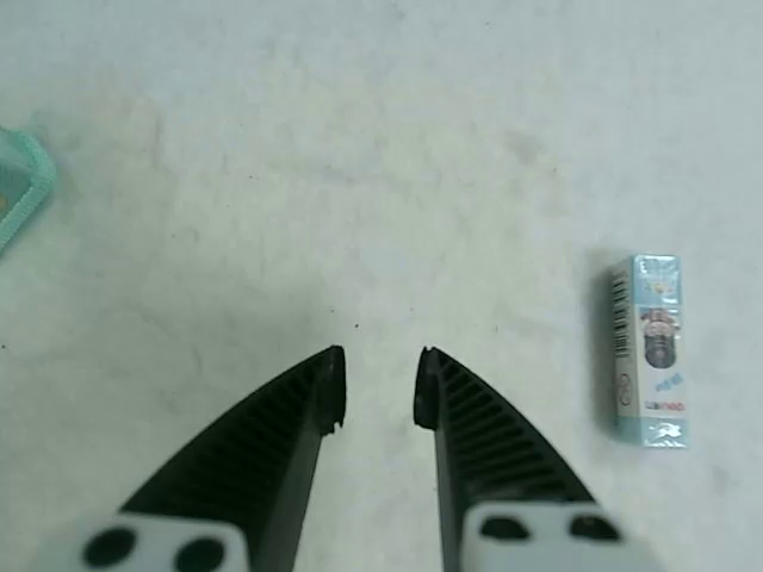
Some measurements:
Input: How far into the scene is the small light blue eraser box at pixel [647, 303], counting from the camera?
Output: Along the camera's viewing axis, the small light blue eraser box at pixel [647, 303] is 0.169 m out.
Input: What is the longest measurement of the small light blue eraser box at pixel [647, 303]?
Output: The actual length of the small light blue eraser box at pixel [647, 303] is close to 0.059 m.
